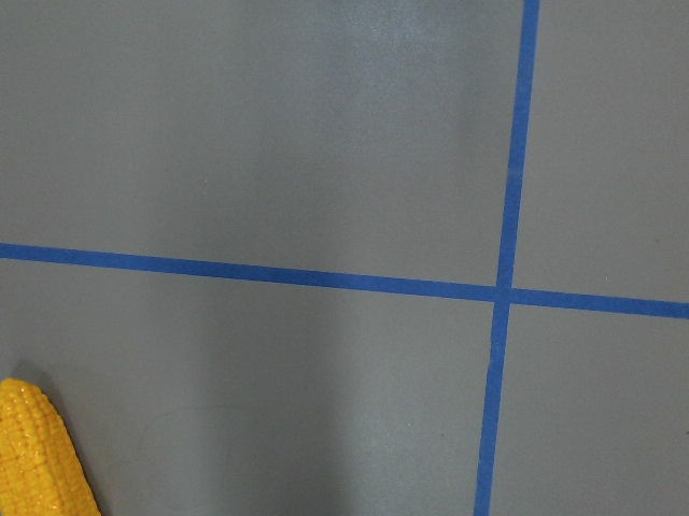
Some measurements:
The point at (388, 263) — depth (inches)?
12.7 in
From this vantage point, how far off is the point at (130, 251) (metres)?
0.330 m
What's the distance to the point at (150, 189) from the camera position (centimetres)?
32.8 cm
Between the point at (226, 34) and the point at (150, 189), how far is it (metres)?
0.113 m
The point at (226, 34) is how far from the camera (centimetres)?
32.2 cm
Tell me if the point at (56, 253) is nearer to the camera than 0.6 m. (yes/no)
yes
